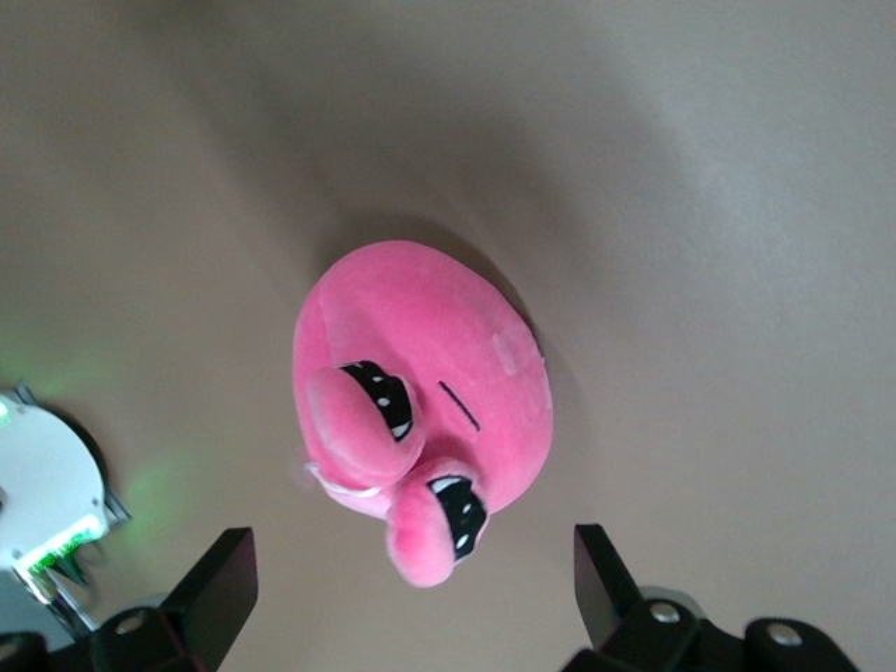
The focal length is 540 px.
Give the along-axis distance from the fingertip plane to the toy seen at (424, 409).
I'd say 11.3 centimeters.

